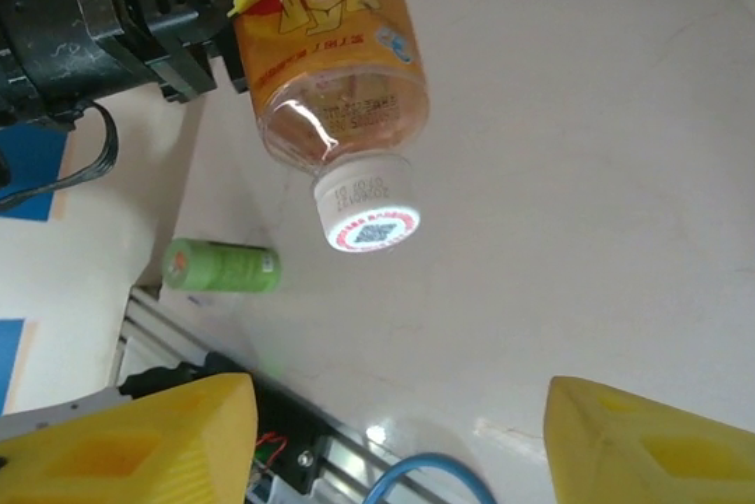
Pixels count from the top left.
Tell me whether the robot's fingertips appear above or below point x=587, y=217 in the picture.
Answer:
Below.
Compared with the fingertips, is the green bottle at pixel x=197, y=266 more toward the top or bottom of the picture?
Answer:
Top.
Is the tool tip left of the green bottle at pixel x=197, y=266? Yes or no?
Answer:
No.
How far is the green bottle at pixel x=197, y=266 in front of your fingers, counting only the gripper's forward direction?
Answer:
35.4 cm.
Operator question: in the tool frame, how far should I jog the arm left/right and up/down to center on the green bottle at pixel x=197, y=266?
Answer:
18.5 cm to the left / 20.6 cm down.
